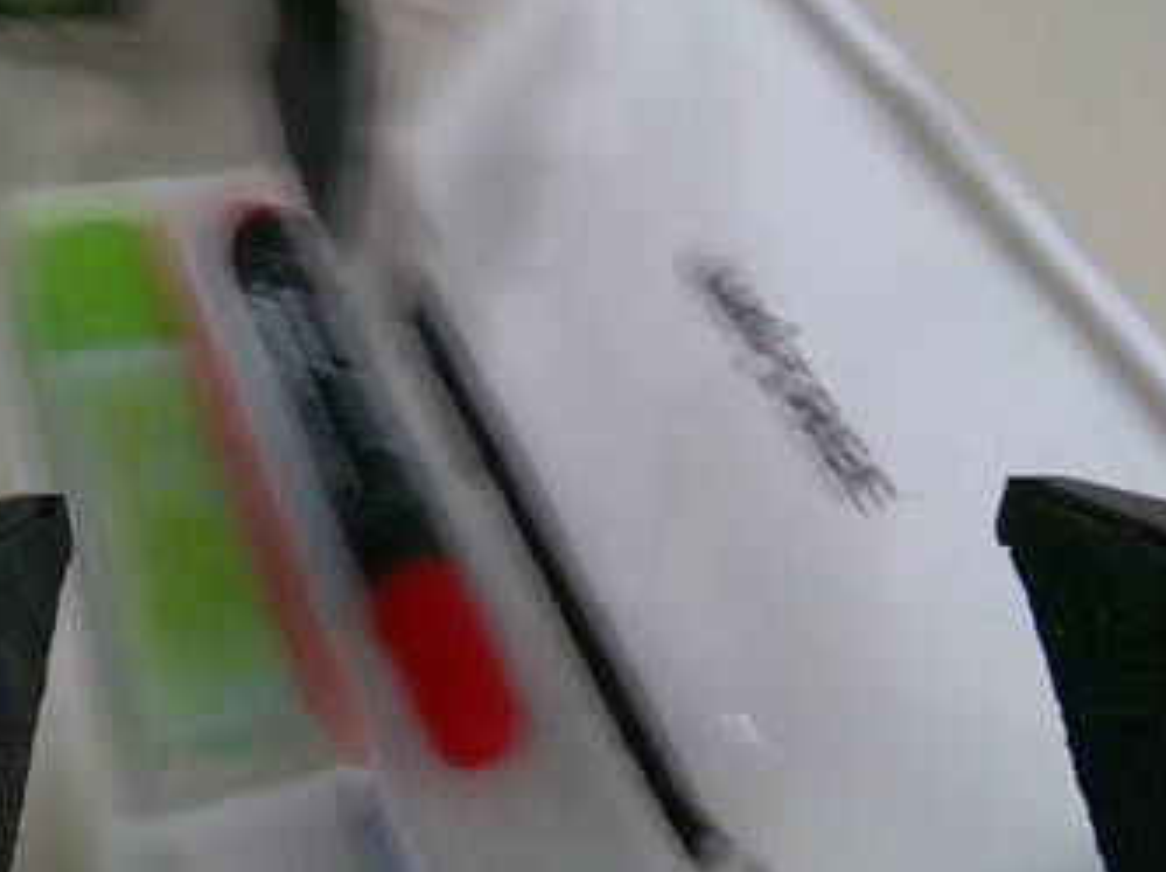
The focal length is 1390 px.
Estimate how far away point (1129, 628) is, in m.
0.085
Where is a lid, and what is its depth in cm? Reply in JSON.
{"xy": [772, 320], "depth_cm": 21.7}
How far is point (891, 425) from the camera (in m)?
0.199
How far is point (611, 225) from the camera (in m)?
0.246
